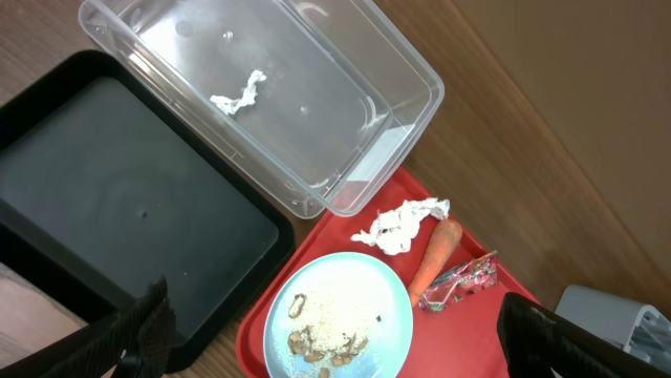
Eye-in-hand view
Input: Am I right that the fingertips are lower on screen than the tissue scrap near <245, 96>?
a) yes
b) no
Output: a
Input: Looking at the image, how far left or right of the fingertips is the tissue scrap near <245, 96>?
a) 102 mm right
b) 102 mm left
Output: b
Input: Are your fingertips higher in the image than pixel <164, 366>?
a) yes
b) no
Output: a
